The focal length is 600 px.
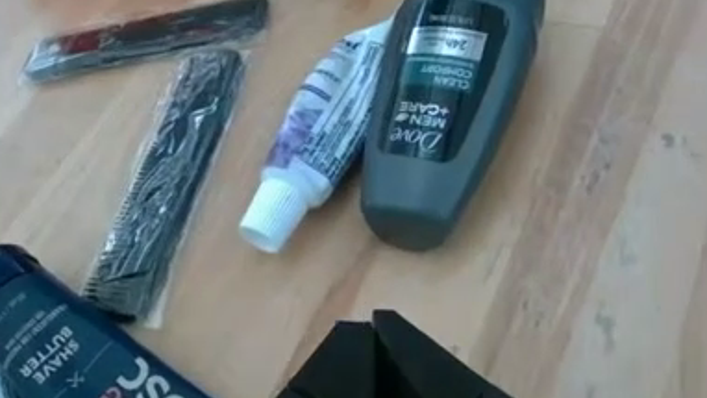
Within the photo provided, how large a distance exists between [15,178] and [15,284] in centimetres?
8.5

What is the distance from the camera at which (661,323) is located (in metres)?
0.158

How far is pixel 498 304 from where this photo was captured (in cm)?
17.1

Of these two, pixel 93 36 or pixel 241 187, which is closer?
pixel 241 187

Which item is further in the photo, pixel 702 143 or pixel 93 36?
pixel 93 36

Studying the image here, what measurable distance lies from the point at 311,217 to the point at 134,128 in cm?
9.9

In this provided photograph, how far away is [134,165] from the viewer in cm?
23.6

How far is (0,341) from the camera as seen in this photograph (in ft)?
0.563

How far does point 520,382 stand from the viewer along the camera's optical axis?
0.157 m

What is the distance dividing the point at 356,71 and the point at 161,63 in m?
0.115

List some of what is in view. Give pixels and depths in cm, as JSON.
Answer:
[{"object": "small white tube", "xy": [315, 137], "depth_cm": 18.9}, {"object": "dark blue tube", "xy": [74, 378], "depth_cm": 16.5}, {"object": "dark grey roll-on bottle", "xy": [454, 73], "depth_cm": 17.6}]

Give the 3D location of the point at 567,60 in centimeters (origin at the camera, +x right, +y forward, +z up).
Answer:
(7.4, 21.8, 4.8)

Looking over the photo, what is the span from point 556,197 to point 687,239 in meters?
0.036

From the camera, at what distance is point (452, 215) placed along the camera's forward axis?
0.172 m

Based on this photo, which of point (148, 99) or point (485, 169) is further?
point (148, 99)

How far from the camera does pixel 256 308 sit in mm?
187

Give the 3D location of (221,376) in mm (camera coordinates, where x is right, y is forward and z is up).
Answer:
(-40, 175, -53)

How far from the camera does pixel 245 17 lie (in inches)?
10.76
